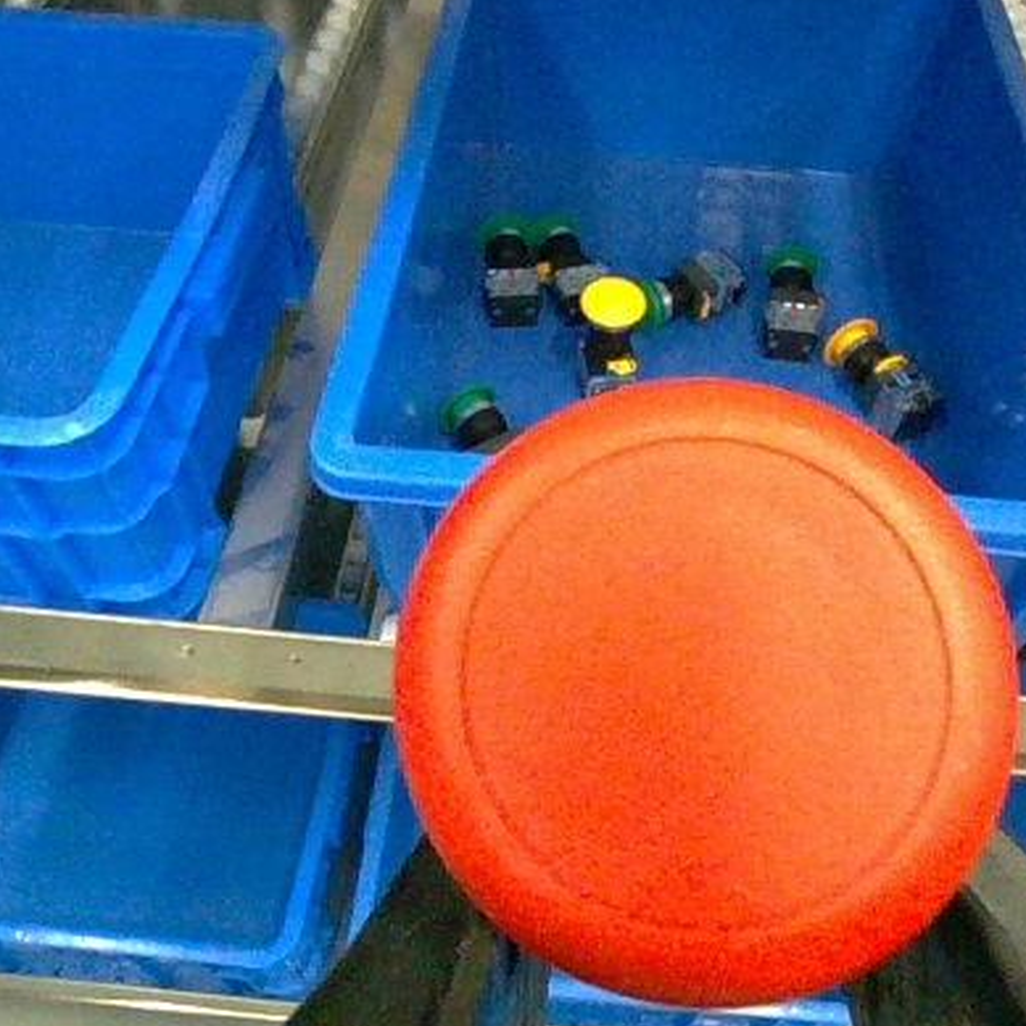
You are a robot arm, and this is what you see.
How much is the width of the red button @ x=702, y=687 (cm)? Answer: Roughly 3.9 centimeters
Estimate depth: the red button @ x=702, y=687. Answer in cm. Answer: Roughly 6.3 centimeters
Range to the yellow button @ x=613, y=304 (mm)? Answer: Roughly 643 millimeters
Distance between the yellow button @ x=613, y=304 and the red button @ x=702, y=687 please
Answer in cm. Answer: Roughly 59.2 centimeters
